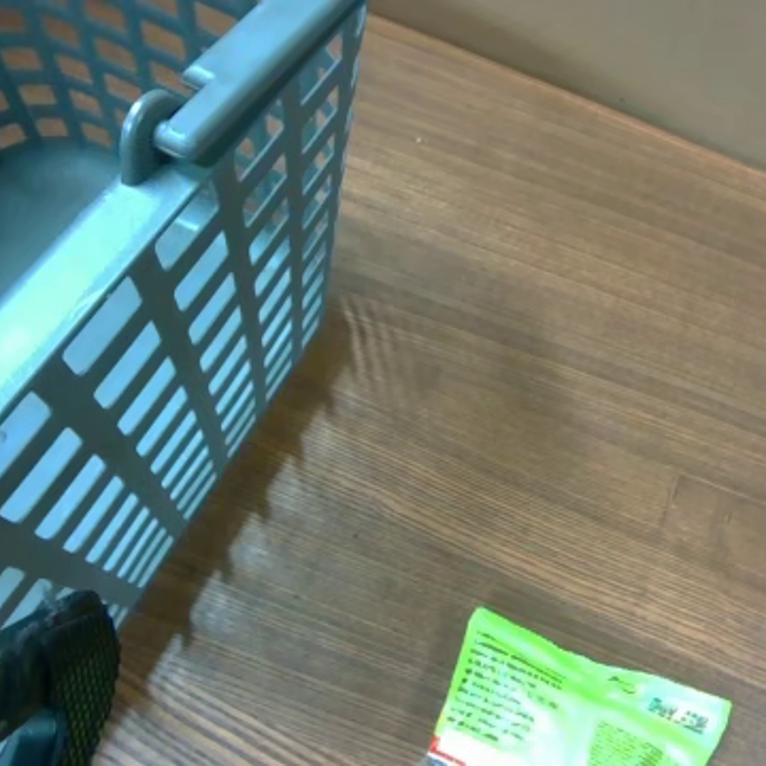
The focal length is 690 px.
The gripper's remaining advance to be level with the pale green printed packet at column 543, row 709 is 7 in.
You point straight at the pale green printed packet at column 543, row 709 after moving 2 in to the right and 9 in down.
